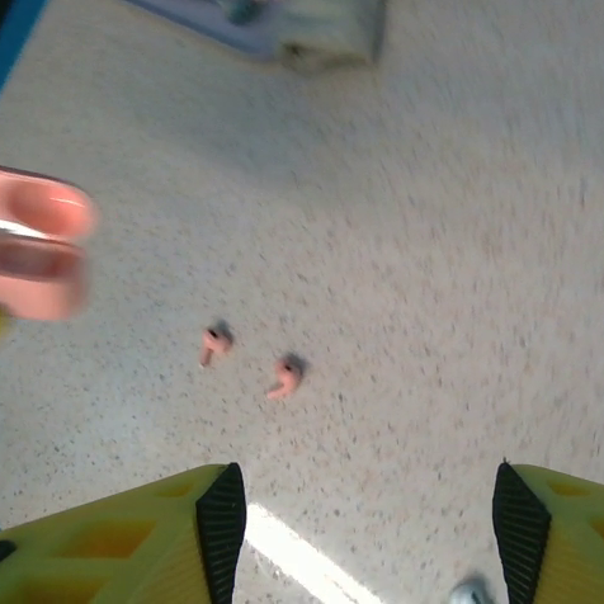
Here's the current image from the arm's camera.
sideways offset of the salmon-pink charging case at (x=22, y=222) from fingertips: left by 12.0 centimetres
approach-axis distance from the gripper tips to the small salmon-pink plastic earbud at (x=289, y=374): 21.5 centimetres
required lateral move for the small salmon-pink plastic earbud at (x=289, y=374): left
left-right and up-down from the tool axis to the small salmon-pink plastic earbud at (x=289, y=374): left by 5.1 centimetres and down by 12.1 centimetres
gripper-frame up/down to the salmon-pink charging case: up by 2.2 centimetres
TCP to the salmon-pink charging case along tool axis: 9.8 centimetres
